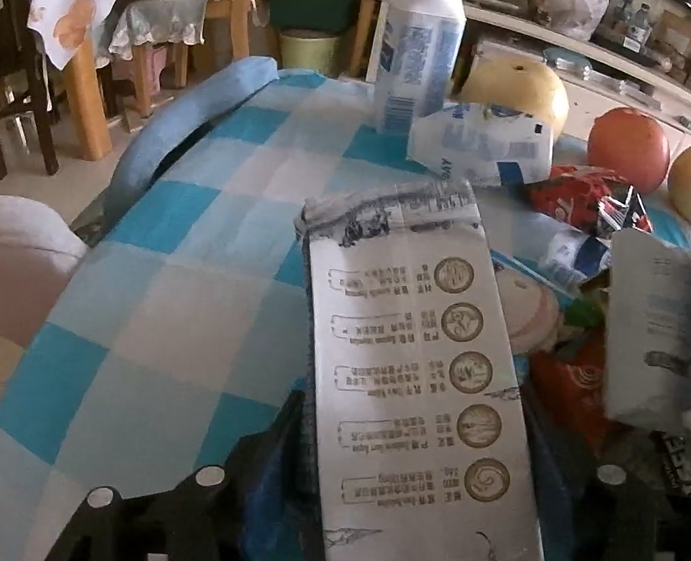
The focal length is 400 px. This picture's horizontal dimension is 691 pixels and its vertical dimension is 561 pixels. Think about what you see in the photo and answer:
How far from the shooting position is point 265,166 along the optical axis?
0.243 meters

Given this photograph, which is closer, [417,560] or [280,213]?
[417,560]

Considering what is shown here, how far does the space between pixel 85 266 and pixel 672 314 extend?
256mm

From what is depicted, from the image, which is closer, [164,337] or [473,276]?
[473,276]

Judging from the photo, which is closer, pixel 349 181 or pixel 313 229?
pixel 313 229

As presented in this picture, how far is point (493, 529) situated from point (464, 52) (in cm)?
130.3

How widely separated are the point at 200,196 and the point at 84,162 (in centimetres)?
118.3

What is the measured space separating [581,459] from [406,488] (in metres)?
0.040

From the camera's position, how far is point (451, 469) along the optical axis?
0.084 m

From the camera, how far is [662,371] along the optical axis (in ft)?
0.302

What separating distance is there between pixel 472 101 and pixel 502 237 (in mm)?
113

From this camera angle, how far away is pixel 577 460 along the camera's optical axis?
7.0 cm

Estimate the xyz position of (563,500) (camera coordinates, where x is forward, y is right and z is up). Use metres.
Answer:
(0.062, 0.041, -0.044)

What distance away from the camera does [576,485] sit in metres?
0.062

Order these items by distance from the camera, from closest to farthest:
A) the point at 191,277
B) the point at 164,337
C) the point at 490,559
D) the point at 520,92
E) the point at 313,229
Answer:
the point at 490,559 → the point at 313,229 → the point at 164,337 → the point at 191,277 → the point at 520,92

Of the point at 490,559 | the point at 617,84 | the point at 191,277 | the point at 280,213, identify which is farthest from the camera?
the point at 617,84

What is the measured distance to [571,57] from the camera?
998 mm

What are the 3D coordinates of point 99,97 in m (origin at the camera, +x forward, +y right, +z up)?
(0.968, -0.773, 0.548)

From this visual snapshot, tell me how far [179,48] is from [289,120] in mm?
1472

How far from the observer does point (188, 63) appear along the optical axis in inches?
57.21

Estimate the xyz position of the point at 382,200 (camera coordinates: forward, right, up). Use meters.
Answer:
(0.124, 0.011, 0.025)

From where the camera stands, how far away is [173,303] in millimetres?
167

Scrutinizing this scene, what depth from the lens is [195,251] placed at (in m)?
0.189
